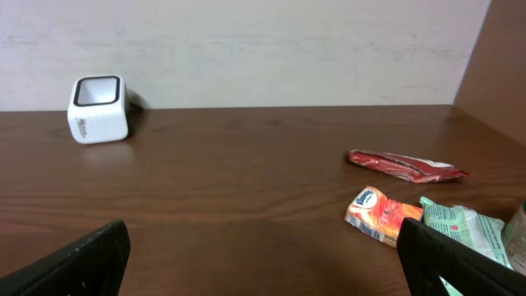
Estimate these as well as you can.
range to the green-white pouch from gripper tips: 28.2 cm.
the orange packet fingertip range: 25.2 cm.
